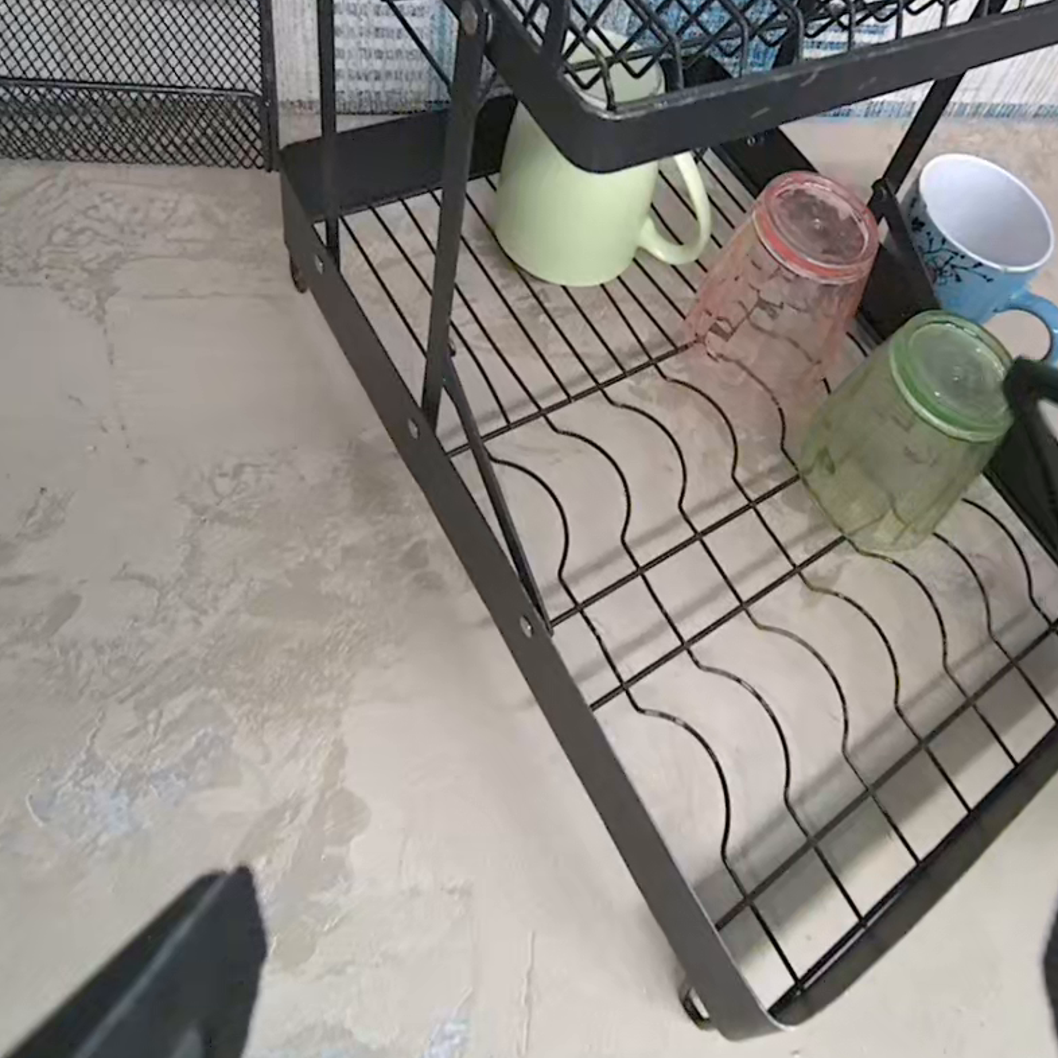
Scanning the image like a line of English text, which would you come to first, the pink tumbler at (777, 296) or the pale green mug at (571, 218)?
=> the pale green mug
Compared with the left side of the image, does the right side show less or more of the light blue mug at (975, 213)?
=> more
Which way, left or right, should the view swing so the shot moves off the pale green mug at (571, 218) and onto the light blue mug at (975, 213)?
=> right
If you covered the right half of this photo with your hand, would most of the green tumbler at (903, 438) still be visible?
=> no
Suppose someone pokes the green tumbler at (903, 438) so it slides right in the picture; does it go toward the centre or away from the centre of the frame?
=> away from the centre
